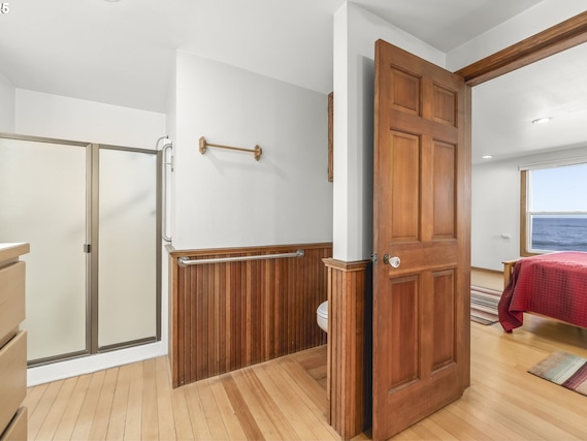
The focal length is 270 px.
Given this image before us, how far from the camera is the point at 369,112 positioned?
1.51 meters

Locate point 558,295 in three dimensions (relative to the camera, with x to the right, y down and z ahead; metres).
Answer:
(2.56, 0.73, 2.65)

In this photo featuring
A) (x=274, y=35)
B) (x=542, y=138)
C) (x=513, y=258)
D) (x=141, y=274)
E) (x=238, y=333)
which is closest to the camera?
(x=274, y=35)

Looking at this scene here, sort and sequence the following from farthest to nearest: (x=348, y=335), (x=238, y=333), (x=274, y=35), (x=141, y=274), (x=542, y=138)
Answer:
(x=542, y=138), (x=141, y=274), (x=238, y=333), (x=274, y=35), (x=348, y=335)

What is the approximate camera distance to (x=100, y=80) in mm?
2177

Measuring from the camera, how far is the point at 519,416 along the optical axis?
5.24 ft

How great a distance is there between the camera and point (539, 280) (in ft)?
9.18

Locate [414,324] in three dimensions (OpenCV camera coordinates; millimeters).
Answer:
(658, 568, 1492)

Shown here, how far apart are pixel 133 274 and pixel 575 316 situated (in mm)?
4031

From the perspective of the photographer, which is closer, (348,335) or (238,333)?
(348,335)

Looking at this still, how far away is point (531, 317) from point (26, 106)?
554cm

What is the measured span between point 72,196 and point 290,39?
2069 mm

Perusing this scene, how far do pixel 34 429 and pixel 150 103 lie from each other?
249 cm

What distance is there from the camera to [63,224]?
2178 mm

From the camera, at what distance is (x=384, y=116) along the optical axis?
1.35m

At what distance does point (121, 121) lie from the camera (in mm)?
2622

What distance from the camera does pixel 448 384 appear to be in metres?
1.65

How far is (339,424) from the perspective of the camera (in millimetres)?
1445

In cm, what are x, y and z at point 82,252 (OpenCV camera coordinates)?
(-174, 26, 224)

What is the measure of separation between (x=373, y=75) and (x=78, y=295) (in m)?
2.71

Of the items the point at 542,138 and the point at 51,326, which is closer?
the point at 51,326

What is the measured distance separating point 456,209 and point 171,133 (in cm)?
212

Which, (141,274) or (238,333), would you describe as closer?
(238,333)
